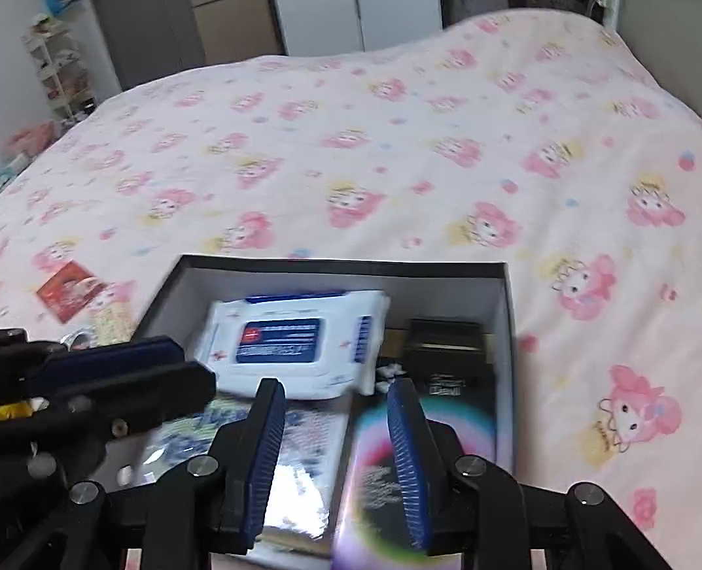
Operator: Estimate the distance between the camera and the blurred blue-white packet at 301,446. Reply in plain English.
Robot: It's roughly 0.285 m from the lens.
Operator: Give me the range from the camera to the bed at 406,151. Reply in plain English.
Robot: Somewhere near 0.611 m.
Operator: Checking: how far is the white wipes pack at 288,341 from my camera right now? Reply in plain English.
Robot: Close to 0.322 m.
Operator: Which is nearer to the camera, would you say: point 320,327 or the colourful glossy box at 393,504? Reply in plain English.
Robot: the colourful glossy box at 393,504
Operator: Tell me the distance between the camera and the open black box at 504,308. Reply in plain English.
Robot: 0.285 m from the camera.
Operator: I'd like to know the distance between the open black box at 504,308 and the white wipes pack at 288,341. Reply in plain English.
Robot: Looks like 0.171 m.
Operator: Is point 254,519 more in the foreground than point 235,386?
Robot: yes
